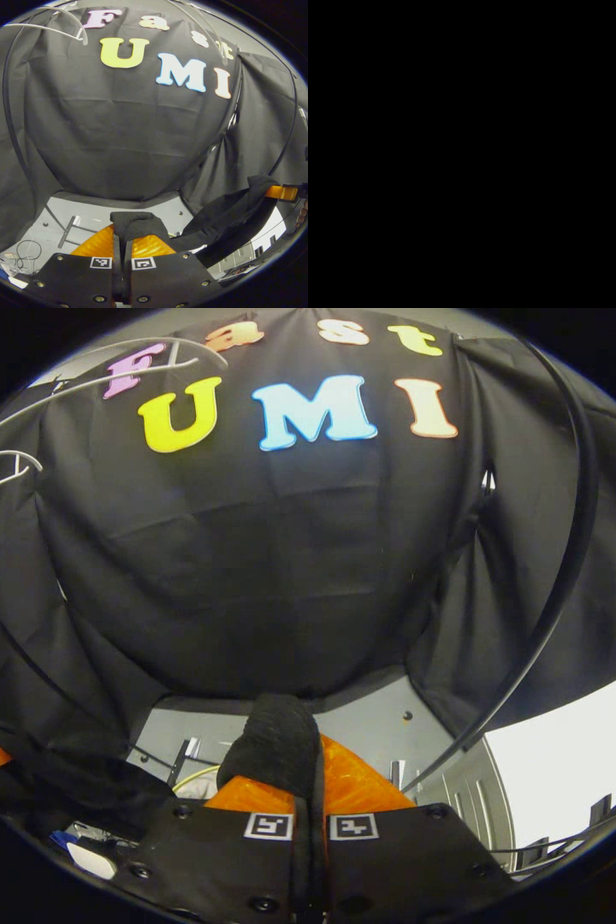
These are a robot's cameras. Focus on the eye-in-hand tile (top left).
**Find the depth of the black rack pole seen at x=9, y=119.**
That's 8.2 inches.

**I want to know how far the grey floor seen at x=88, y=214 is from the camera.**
That's 36.7 inches.

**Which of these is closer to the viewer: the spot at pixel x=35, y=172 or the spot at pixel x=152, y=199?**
The spot at pixel x=35, y=172, it seems.

